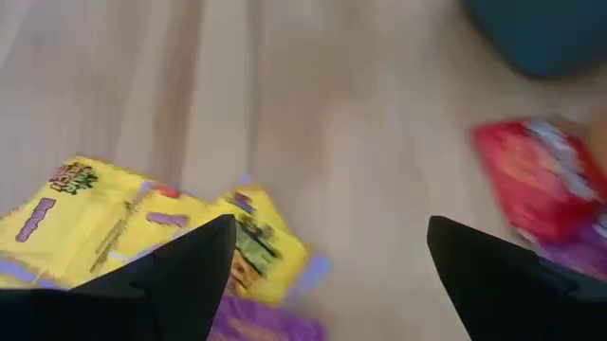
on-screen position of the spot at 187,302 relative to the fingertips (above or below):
below
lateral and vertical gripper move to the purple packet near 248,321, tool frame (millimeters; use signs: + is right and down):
[-40, 70]
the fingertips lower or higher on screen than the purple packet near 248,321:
higher
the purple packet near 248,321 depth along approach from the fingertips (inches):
0.9
